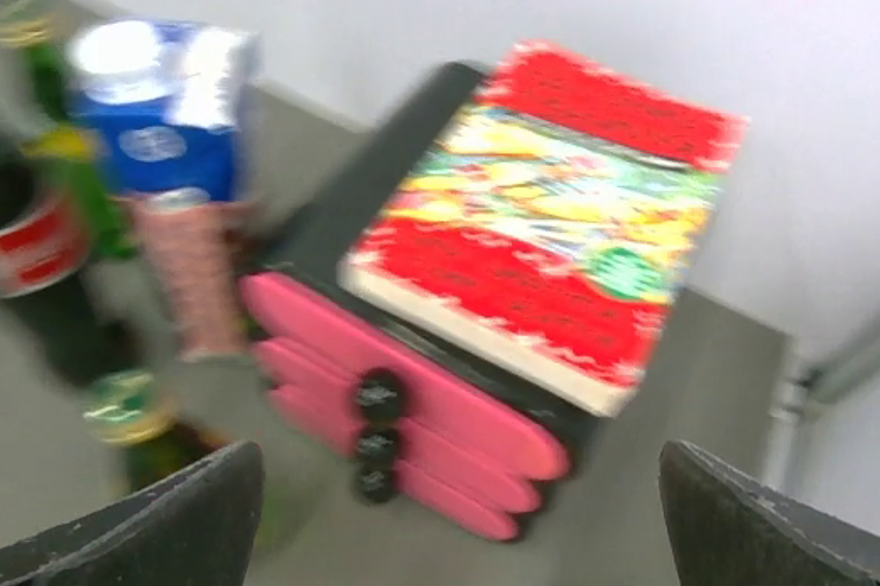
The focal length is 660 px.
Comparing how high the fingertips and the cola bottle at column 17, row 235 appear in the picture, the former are lower.
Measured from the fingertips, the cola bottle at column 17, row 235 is 28.7 cm away.
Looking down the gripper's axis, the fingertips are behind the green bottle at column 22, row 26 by 29.8 cm.
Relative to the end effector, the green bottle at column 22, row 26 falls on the left.
